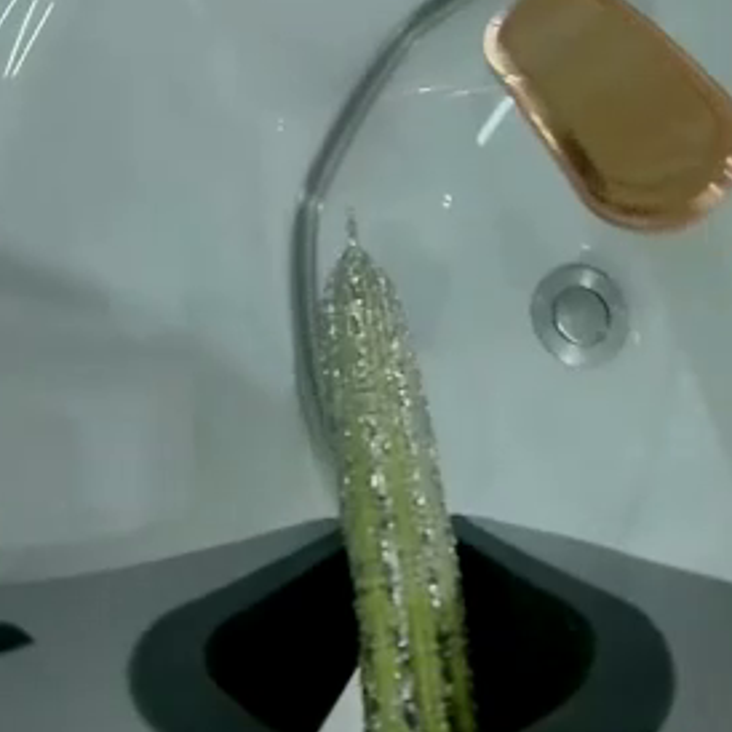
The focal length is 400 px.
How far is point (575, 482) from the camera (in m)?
0.221
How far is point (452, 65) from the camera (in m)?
0.201
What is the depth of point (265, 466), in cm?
21.3
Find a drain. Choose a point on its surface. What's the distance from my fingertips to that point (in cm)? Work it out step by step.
Where the fingertips would meet: at (383, 510), depth ≈ 10.7 cm
Drain: at (578, 311), depth ≈ 22.4 cm
Ahead = object depth − fingertip depth = 22.4 − 10.7 = 11.7 cm
Right of the fingertips ≈ 10.6 cm
Down from the fingertips ≈ -5.9 cm
Distance = √(ahead² + right² + down²) = √(11.7² + 10.6² + (-5.9)²) = 16.9 cm
